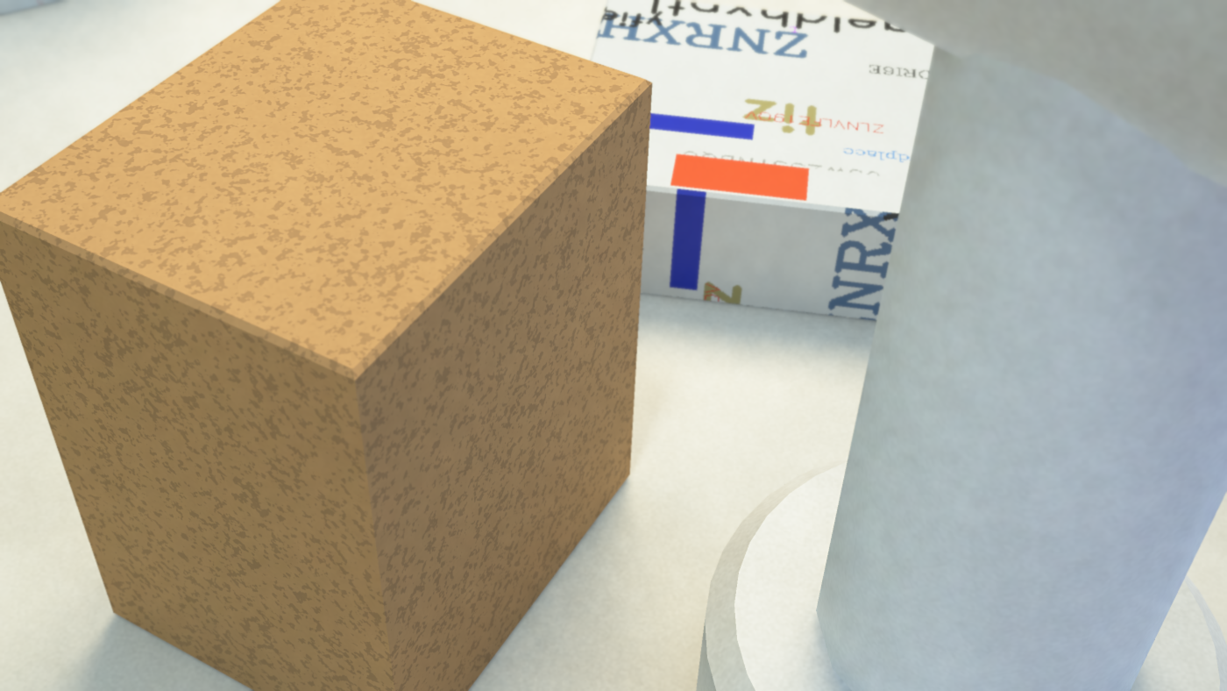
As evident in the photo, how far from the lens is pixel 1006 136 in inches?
5.39

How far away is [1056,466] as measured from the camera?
155 mm

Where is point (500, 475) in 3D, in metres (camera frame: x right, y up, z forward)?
(-0.017, -0.020, 0.219)

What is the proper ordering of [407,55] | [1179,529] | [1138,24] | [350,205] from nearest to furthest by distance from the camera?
[1138,24] < [1179,529] < [350,205] < [407,55]

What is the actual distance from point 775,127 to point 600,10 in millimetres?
106

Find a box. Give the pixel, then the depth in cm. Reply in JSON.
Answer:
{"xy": [770, 150], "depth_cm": 30.5}

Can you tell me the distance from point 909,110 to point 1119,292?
0.18 m

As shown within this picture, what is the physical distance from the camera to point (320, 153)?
19.9 cm

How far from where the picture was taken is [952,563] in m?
0.17

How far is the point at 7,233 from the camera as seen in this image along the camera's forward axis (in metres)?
0.19

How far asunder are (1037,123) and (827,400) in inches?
6.42

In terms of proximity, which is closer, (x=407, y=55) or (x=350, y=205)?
(x=350, y=205)

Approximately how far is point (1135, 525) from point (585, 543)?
0.399ft

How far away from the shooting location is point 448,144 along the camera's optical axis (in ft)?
0.66

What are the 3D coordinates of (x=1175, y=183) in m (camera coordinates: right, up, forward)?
(0.050, 0.014, 0.129)

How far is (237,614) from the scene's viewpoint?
224 mm

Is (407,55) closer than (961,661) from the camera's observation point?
No

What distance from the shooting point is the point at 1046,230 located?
0.14 m
